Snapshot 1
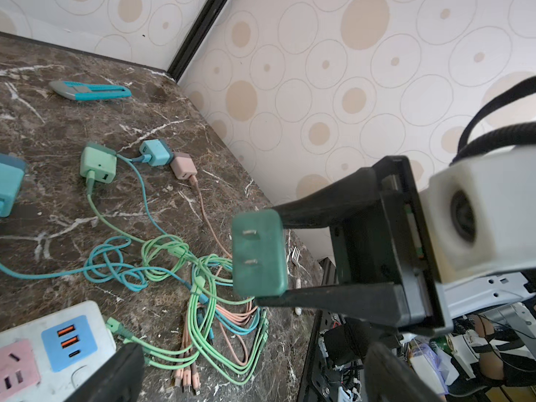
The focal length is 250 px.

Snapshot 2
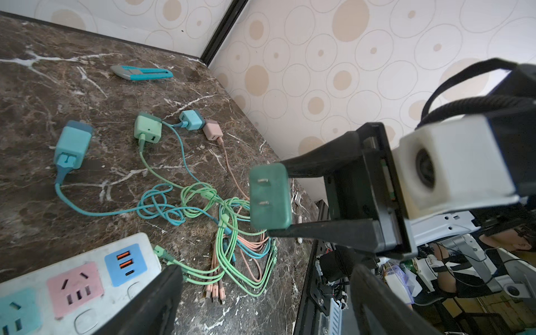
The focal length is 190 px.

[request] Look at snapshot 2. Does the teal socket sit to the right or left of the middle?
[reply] left
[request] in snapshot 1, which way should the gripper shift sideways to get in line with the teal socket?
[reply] left
